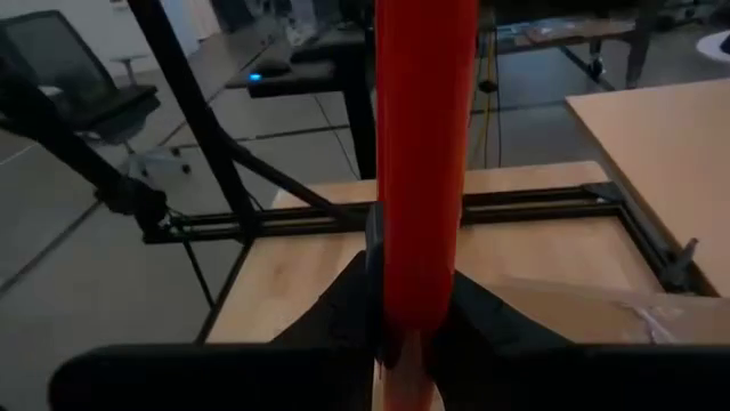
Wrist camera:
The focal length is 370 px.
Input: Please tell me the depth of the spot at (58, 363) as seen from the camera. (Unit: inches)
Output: The distance between the lens and the spot at (58, 363) is 58.4in.
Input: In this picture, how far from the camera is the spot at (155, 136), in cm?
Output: The range from the camera to the spot at (155, 136) is 305.2cm.
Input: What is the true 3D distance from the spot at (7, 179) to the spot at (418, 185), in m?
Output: The spot at (7, 179) and the spot at (418, 185) are 4.239m apart.
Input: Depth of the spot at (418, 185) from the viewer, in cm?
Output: From the lens, the spot at (418, 185) is about 6.6cm away.
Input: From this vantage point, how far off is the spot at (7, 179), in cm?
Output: In this image, the depth of the spot at (7, 179) is roughly 304.8cm.
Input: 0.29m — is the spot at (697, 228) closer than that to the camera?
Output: no
